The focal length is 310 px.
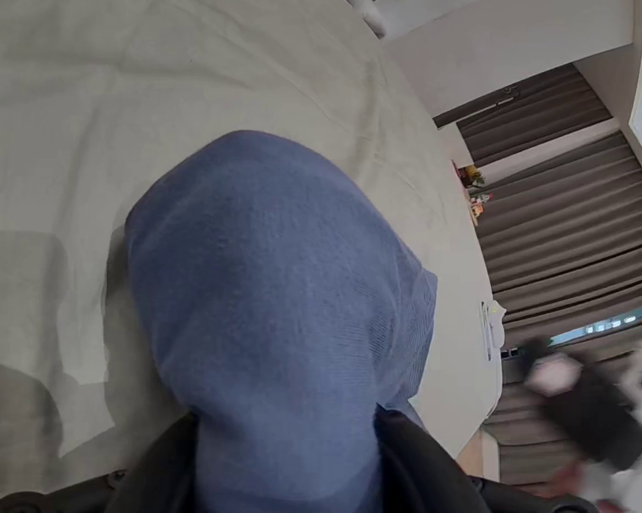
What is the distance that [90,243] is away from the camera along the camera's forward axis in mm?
79

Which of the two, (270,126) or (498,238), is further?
(498,238)

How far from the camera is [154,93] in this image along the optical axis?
0.368ft

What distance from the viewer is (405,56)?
5.538 ft

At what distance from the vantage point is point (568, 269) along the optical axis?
2.398 meters

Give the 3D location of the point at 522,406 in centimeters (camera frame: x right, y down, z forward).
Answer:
(202.1, 144.9, 244.7)

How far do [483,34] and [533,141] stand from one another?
6.115 feet

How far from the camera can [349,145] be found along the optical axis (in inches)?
10.45

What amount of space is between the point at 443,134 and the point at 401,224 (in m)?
1.988

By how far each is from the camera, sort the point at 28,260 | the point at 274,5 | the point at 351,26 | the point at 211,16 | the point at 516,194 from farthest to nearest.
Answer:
the point at 516,194 → the point at 351,26 → the point at 274,5 → the point at 211,16 → the point at 28,260

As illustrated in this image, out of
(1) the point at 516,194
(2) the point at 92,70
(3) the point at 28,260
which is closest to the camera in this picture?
(3) the point at 28,260

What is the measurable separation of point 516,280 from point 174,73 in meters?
3.280

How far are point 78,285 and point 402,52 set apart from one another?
2.129 metres

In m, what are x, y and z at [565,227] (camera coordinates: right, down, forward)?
(2.440, -0.308, 2.498)

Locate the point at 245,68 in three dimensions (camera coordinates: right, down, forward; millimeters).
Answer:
(-46, -121, 172)

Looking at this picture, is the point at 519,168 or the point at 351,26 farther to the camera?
the point at 519,168

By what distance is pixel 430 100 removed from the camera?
2041mm

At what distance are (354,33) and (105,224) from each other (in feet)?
2.061

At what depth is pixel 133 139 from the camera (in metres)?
0.100

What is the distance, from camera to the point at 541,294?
2.512 meters

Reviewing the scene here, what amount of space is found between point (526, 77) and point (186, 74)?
2600 millimetres

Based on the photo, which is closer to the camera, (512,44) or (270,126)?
(270,126)

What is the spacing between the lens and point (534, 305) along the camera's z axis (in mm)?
2536
